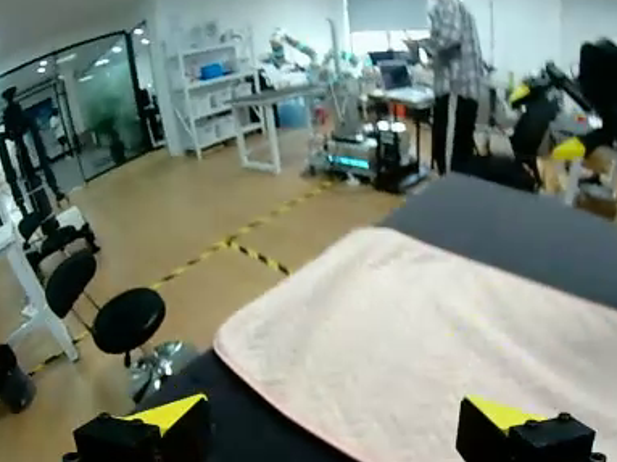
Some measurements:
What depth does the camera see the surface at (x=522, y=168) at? Its depth is about 159.2 cm.
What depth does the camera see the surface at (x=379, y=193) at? Its depth is about 230.8 cm.
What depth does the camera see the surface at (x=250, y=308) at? Its depth is about 42.0 cm.
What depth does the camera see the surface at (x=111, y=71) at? Its depth is about 328.7 cm.
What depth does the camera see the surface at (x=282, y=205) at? Its depth is about 230.7 cm.
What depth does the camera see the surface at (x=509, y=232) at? Its depth is about 52.3 cm.
